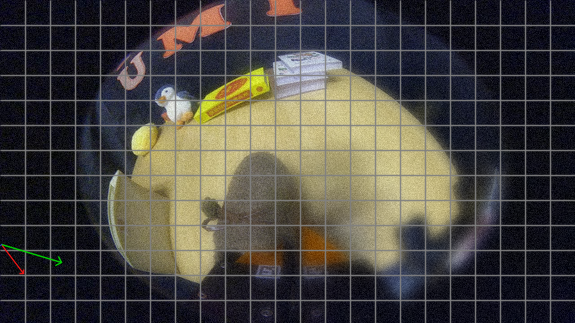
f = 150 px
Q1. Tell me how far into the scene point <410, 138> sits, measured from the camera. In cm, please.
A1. 23cm

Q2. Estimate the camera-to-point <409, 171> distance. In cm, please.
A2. 20cm

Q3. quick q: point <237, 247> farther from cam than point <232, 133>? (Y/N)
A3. N

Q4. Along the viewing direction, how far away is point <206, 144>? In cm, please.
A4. 34cm

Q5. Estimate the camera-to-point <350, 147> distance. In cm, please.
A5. 25cm

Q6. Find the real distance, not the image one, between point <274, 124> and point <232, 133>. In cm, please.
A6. 11cm

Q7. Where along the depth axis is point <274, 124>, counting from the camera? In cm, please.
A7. 32cm

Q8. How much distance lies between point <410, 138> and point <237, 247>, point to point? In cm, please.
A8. 35cm

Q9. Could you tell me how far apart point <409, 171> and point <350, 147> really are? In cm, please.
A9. 12cm

